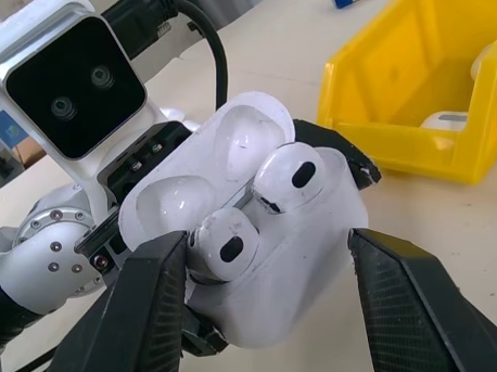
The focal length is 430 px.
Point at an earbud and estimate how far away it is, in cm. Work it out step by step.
Location: (290, 179)
Endpoints: (263, 204), (316, 152)
Apparent size = sqrt((316 - 263)^2 + (204 - 152)^2) = 74 px
Physical size ≈ 1.9 cm
Distance = focal length * physical size / apparent size = 430 * 1.9 / 74 = 11.0 cm
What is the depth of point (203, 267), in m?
0.10
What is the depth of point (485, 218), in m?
0.25
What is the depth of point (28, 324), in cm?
25.5
